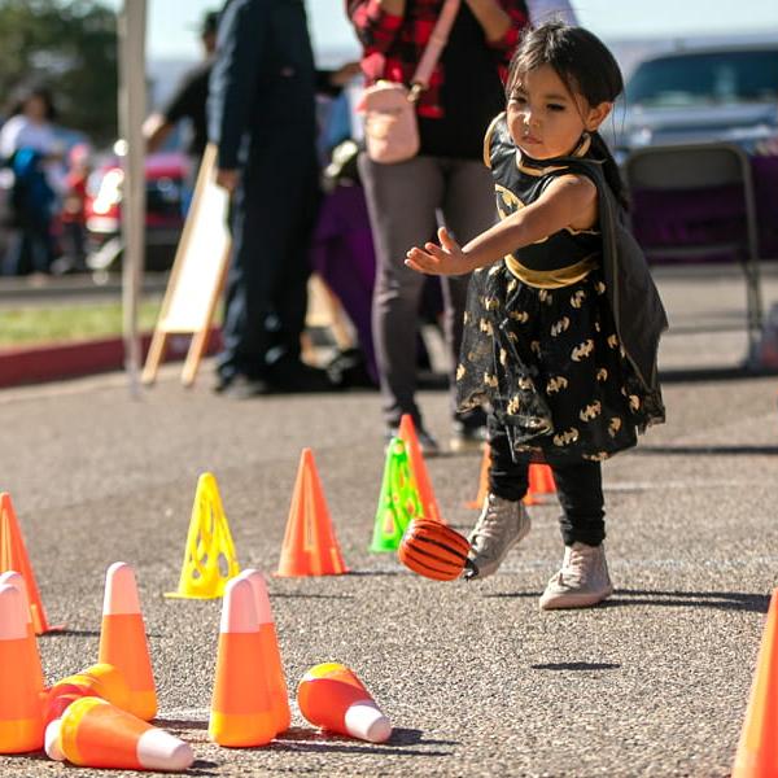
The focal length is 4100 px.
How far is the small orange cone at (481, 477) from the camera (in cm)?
1337.0
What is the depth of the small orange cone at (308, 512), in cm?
1188.3
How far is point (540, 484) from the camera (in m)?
14.448
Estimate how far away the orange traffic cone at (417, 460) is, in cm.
1265.6
